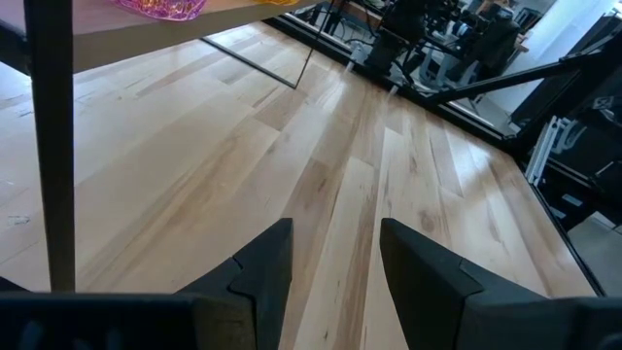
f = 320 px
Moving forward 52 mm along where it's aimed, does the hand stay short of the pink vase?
No.

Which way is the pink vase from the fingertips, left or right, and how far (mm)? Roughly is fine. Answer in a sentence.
The lateral offset of the pink vase from the gripper fingertips is 63 mm to the left.

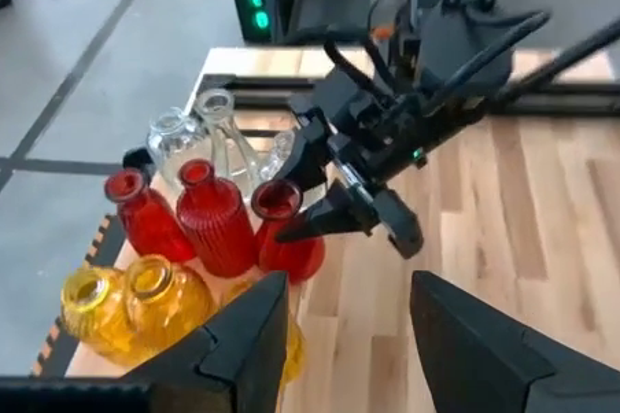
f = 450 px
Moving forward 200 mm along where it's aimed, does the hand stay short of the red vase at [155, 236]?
Yes.

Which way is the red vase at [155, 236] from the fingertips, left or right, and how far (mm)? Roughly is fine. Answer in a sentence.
The lateral offset of the red vase at [155, 236] from the gripper fingertips is 156 mm to the left.

